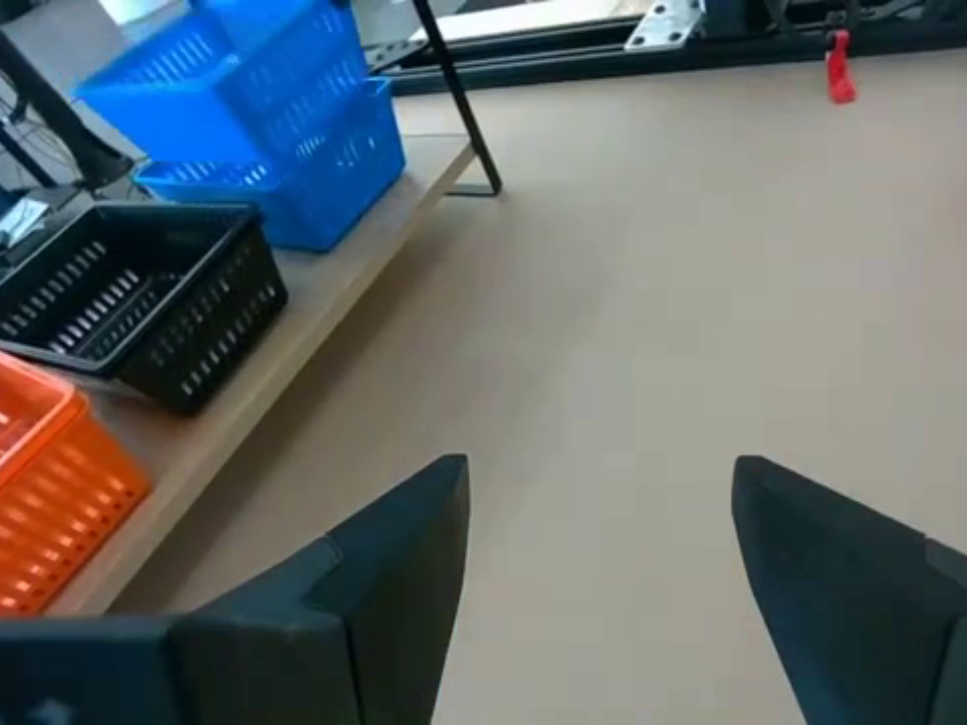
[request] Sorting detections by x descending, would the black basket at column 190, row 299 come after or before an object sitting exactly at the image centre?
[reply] after
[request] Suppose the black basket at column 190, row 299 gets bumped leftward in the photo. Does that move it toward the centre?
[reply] no
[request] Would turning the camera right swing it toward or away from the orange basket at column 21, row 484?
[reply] away from
